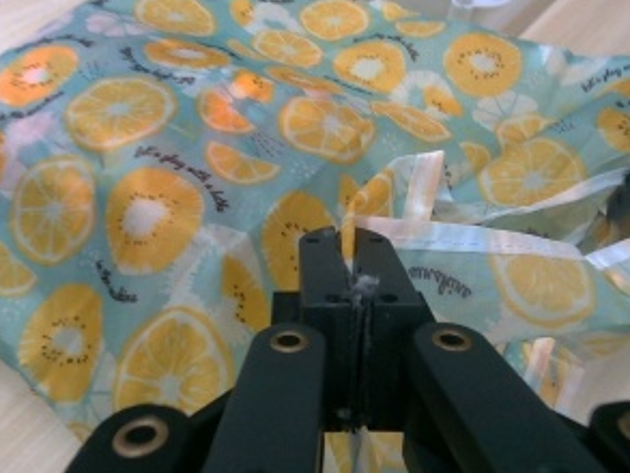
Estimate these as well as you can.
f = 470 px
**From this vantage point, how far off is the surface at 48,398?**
18.6 centimetres

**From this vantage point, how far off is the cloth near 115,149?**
20.1 centimetres

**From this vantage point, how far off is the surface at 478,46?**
30.0 centimetres

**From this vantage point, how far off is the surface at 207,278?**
18.4 centimetres

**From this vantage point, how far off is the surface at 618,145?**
22.7 centimetres

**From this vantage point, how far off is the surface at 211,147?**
20.5 centimetres

